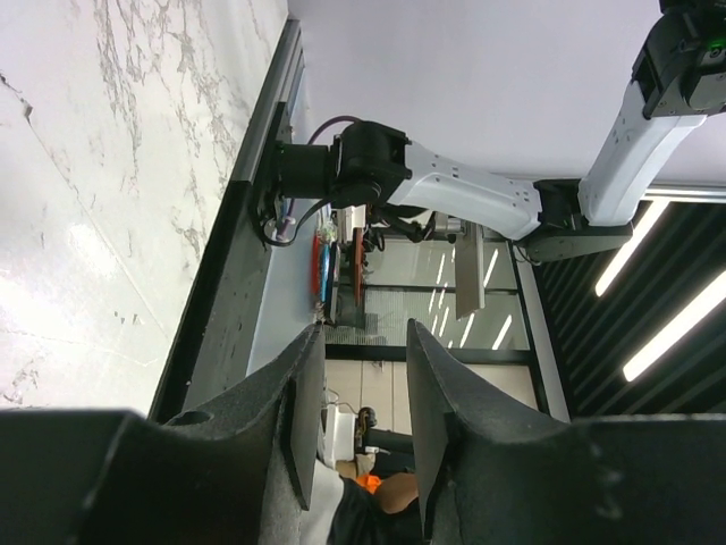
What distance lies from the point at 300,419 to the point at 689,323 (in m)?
3.151

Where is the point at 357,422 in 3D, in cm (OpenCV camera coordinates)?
(-3.0, 37.6, 112.7)

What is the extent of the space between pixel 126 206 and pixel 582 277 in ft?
14.367

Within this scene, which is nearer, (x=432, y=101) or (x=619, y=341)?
(x=432, y=101)

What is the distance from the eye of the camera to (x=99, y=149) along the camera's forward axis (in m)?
0.196

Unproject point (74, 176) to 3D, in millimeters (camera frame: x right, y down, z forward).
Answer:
(-121, -40, 180)

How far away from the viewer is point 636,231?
319.6cm

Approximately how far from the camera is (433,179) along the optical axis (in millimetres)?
494

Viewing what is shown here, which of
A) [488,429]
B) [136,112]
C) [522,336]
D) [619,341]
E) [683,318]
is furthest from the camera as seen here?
[522,336]

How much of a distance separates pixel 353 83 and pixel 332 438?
2.568ft

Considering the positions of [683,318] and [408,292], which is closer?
[683,318]

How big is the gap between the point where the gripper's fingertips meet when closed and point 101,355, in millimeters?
135

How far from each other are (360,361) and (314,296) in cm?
341.9

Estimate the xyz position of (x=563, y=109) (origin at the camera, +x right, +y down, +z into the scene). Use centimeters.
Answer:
(34.8, -29.6, 79.3)

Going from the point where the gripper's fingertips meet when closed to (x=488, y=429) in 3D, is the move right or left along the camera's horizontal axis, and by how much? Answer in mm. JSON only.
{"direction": "right", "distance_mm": 18}

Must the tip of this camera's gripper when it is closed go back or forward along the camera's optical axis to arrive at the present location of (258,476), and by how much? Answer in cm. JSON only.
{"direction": "back", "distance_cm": 9.2}

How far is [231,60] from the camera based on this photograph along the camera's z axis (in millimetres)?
372

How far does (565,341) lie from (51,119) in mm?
4484

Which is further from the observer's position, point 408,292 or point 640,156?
point 408,292

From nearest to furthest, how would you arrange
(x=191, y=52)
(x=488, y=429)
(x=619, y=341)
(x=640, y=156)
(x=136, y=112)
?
1. (x=488, y=429)
2. (x=136, y=112)
3. (x=191, y=52)
4. (x=640, y=156)
5. (x=619, y=341)

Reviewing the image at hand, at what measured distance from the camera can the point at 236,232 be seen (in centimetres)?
39.8

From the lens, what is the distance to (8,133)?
14.7 centimetres

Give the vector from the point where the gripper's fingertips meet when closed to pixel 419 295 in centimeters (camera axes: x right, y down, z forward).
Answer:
(52.5, 20.6, 455.9)

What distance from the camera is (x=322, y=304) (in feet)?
2.999

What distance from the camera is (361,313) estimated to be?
447.7 centimetres

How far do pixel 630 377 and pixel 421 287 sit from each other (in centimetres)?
216.2

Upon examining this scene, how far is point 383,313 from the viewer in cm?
450.4
